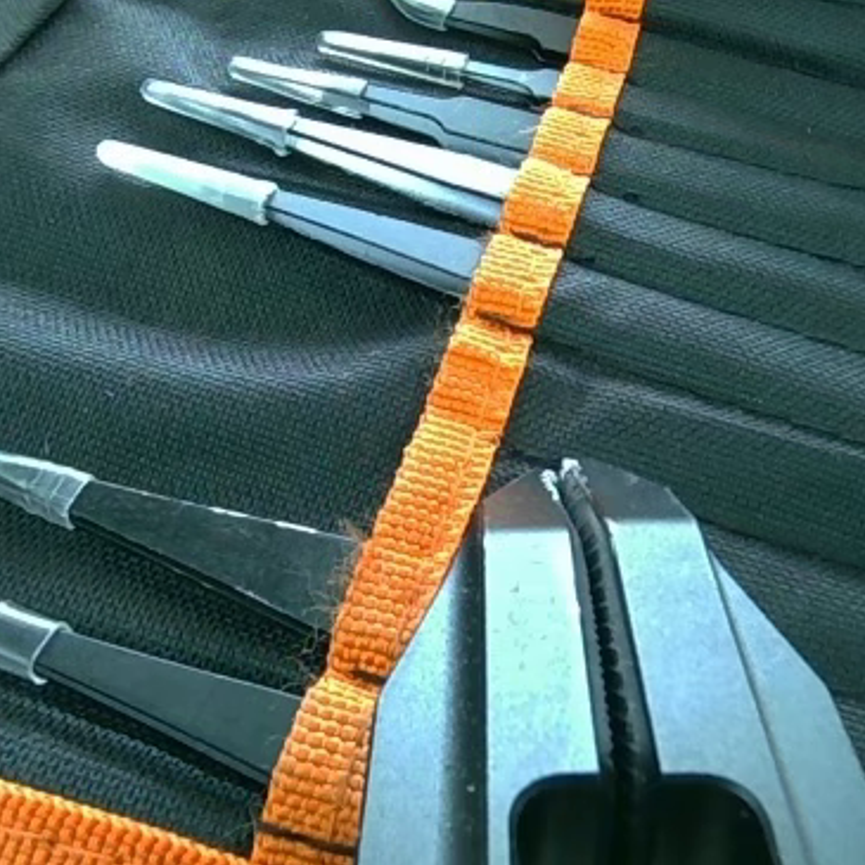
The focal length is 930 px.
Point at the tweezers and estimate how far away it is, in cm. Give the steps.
Pixel: (496, 131)
Endpoints: (230, 60), (531, 142)
Apparent size = sqrt((531 - 230)**2 + (142 - 60)**2) = 312 px
Real size ~ 4.9 cm
Depth = focal length * real size / apparent size = 930 * 4.9 / 312 = 14.6 cm
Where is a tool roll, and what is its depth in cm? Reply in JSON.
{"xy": [759, 285], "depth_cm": 12.7}
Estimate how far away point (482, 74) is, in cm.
14.8
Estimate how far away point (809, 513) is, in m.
0.110
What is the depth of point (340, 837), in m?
0.089
